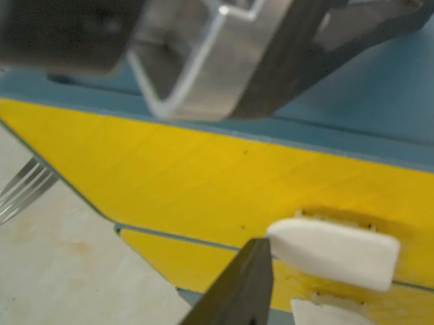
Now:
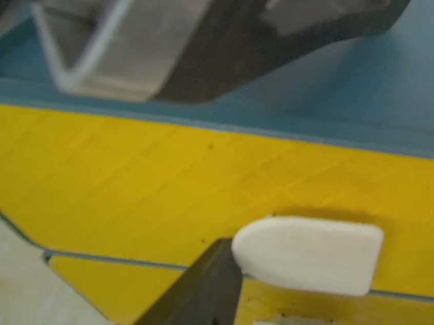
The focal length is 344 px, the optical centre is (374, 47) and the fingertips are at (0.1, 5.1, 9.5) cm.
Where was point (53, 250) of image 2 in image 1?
[122, 224]
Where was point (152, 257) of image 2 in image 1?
[201, 236]
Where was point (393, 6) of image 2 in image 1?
[425, 8]
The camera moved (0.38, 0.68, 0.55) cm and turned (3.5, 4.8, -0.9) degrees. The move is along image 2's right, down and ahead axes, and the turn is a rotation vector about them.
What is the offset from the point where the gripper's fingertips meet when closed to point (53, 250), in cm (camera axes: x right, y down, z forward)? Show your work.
Same point in image 1: (122, 224)
Lens distortion: small
With the camera's turn undone = (122, 224) rotated by (-3.5, -4.8, 0.9) degrees = (61, 261)
Parallax in y = 261 - 250 = 11 px
Pixels from centre = 261 - 47 = 214 px
Depth = (focal length * move down - pixels from centre * move ahead) / parallax = (344 * 0.68 - 214 * 0.55) / 11 = (233.92 - 117.7) / 11 = 116.22 / 11 = 10.6 cm
Right of the camera ~ -9.9 cm
Down from the camera ~ 5.9 cm
Offset = (right, down, depth) - fingertips = (-9.9, 5.9, 10.6) - (0.1, 5.1, 9.5) = (-10.0, 0.8, 1.1) cm
Between the fingers? no
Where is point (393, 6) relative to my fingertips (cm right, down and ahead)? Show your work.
Same point in image 1: (425, 8)
Lens distortion: small
With the camera's turn undone = (425, 8) rotated by (-3.5, -4.8, 0.9) degrees = (396, 30)
Parallax in y = 30 - 6 = 24 px
Pixels from centre = 30 - 47 = -17 px
Depth = (focal length * move down - pixels from centre * move ahead) / parallax = (344 * 0.68 - (-17) * 0.55) / 24 = (233.92 - (-9.35)) / 24 = 243.27 / 24 = 10.1 cm
Right of the camera = (x - centre x) * depth / focal length = (393 - 374) * 10.1 / 344 = 0.6 cm
Down from the camera = (y - centre y) * depth / focal length = (6 - 47) * 10.1 / 344 = -1.2 cm
Offset = (right, down, depth) - fingertips = (0.6, -1.2, 10.1) - (0.1, 5.1, 9.5) = (0.5, -6.3, 0.6) cm
Between the fingers? no
